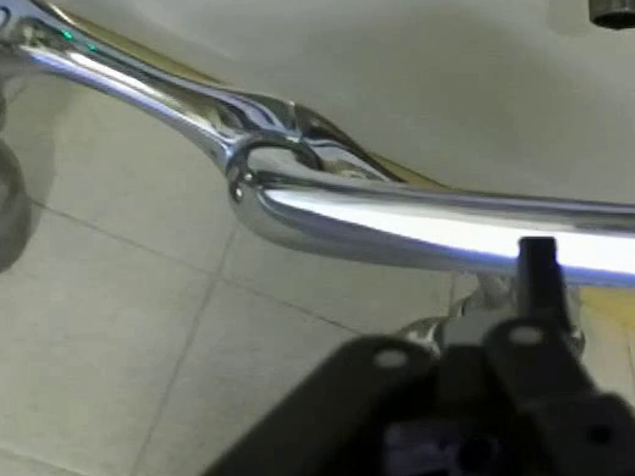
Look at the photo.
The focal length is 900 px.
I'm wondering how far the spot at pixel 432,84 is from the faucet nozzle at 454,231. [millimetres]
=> 365 mm
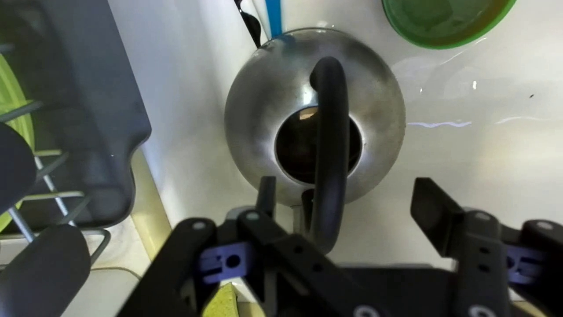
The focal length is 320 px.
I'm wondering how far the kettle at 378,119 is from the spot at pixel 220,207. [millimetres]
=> 201 mm
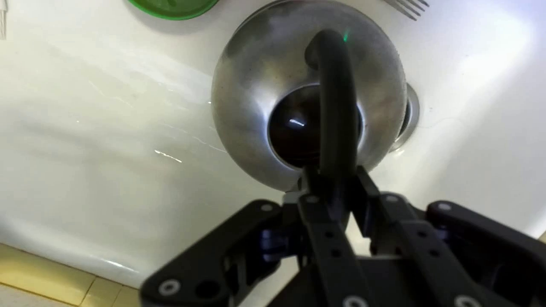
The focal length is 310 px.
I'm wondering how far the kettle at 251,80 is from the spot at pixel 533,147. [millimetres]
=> 325 mm
